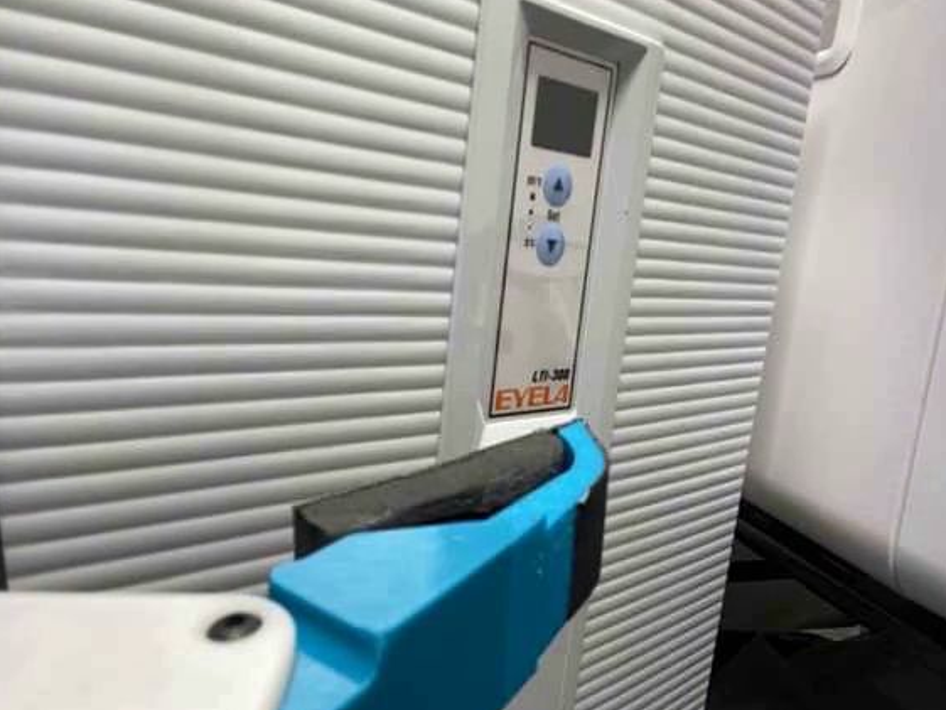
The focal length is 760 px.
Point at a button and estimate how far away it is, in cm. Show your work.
Location: (557, 179)
Endpoints: (557, 164), (557, 206)
Span in pixels = 206 − 164 = 42 px
Actual span ≈ 1.2 cm
Distance from the camera = focal length × actual span / span in pixels = 760 × 1.2 / 42 = 21.7 cm
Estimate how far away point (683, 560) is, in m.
0.315
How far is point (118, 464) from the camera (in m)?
0.168
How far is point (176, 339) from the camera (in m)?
0.169
